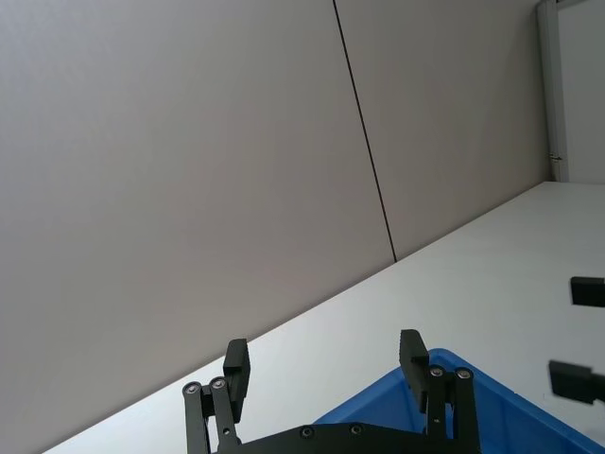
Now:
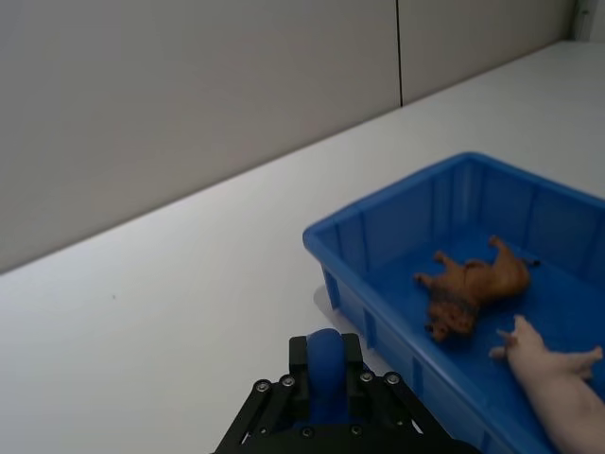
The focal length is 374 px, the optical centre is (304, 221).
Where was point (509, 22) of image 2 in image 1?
[489, 174]
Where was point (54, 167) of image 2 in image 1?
[62, 364]
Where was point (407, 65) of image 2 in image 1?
[396, 225]
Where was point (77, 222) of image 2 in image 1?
[80, 413]
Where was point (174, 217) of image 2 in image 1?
[171, 403]
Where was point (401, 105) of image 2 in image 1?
[394, 260]
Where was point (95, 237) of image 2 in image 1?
[94, 429]
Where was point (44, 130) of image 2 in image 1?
[57, 331]
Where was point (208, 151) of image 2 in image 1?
[208, 330]
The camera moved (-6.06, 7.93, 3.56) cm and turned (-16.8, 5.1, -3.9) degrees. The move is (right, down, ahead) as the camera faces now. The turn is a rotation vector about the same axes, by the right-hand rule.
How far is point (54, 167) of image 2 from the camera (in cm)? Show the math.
Same point in image 1: (62, 364)
Lens distortion: small
Without the rotation = (62, 364) rotated by (16.8, -5.1, 3.9) degrees = (23, 236)
Disparity in y = 236 - 167 = 69 px
Pixels from centre = 236 - 221 = 15 px
Depth = (focal length * move down - pixels from centre * move ahead) / disparity = (374 * 7.93 - 15 * 3.56) / 69 = (2965.82 - 53.4) / 69 = 2912.42 / 69 = 42.2 cm
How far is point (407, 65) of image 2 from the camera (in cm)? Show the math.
Same point in image 1: (396, 225)
Lens distortion: small
Without the rotation = (396, 225) rotated by (16.8, -5.1, 3.9) degrees = (367, 119)
Disparity in y = 119 - 65 = 54 px
Pixels from centre = 119 - 221 = -102 px
Depth = (focal length * move down - pixels from centre * move ahead) / disparity = (374 * 7.93 - (-102) * 3.56) / 54 = (2965.82 - (-363.12)) / 54 = 3328.94 / 54 = 61.6 cm
